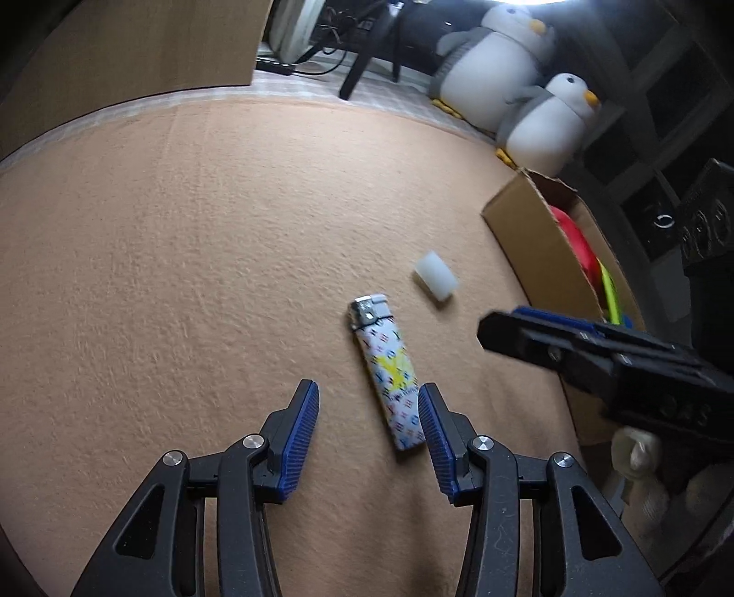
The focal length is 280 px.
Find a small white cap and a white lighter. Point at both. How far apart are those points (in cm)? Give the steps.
Small white cap: pixel (434, 272), depth ≈ 18.0 cm
White lighter: pixel (375, 330), depth ≈ 14.6 cm
Offset in the image plane ≈ 5.3 cm
Depth offset = 18.0 − 14.6 = 3.4 cm
Total distance = √(offset in the image plane² + depth offset²) = √(5.3² + 3.4²) = 6.3 cm
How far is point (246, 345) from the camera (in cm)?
12.9
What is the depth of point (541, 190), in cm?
24.9
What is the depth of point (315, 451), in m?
0.121
